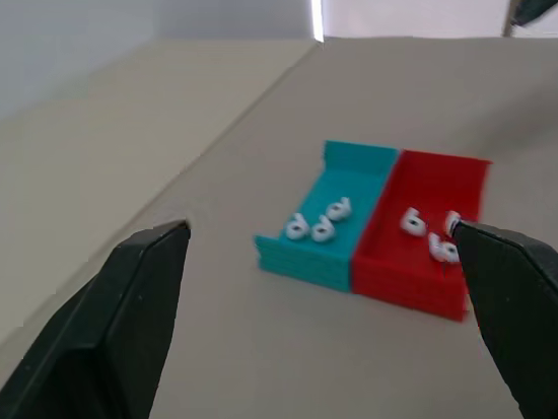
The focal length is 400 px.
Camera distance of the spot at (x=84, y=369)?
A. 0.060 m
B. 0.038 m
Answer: A
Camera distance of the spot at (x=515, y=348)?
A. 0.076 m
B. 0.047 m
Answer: A
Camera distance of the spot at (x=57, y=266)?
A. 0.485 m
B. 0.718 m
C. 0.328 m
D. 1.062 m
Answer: C
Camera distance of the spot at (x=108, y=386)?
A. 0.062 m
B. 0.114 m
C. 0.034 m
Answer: A
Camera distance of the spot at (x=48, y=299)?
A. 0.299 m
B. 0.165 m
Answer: A
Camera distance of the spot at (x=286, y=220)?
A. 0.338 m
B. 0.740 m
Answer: A
